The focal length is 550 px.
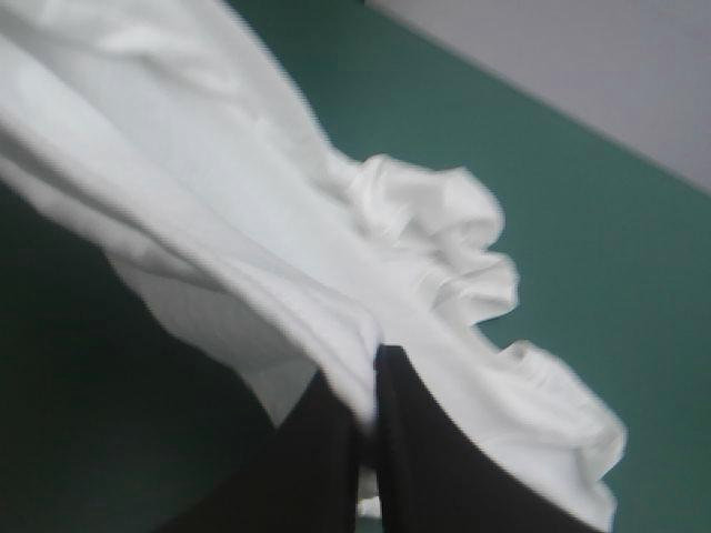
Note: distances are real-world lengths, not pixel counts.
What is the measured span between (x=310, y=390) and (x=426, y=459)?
0.092 ft

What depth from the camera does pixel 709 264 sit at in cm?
55.5

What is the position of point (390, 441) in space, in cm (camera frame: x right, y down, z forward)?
(0.5, 3.0, 8.1)

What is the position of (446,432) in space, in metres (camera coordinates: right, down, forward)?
(0.014, 0.029, 0.083)

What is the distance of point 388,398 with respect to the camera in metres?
0.094

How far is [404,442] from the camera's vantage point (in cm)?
8.0

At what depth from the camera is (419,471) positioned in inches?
2.84

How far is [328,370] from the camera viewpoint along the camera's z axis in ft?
0.345

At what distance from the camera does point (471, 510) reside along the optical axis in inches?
2.46

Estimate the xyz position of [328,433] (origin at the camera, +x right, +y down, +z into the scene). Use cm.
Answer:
(-0.4, 2.9, 8.3)

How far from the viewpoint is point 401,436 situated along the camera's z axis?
0.268ft

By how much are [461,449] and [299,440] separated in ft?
0.077

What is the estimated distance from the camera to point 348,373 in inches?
4.04

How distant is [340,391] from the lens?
9.6 centimetres

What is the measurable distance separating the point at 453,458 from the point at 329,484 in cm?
1.8
